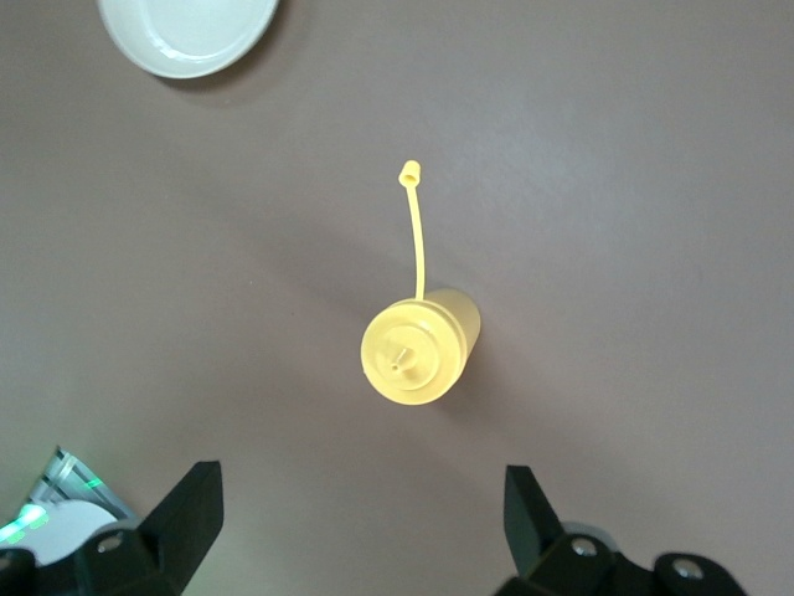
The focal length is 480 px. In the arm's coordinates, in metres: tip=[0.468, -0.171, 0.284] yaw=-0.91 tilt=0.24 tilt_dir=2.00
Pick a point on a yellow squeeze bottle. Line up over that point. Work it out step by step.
Yellow squeeze bottle: at (417, 344)
Where the gripper would land: (425, 390)
Error right in the image ≈ -0.004 m
Error up in the image ≈ 0.027 m
Image right, in the arm's axes = (cos(yaw), sin(yaw)) = (cos(-0.91), sin(-0.91)) = (0.614, -0.790)
Image up, in the arm's axes = (-sin(yaw), cos(yaw)) = (0.790, 0.614)
Move = error right × image right + error up × image up = -0.004 × (0.614, -0.790) + 0.027 × (0.790, 0.614) = (0.019, 0.020) m
Goal = tip + move = (0.468, -0.171) + (0.019, 0.020) = (0.487, -0.151) m
Length of the move = √(0.019² + 0.020²) = 0.028 m
Lined up already (within 0.02 m)? 0.028 ≥ 0.02, so no
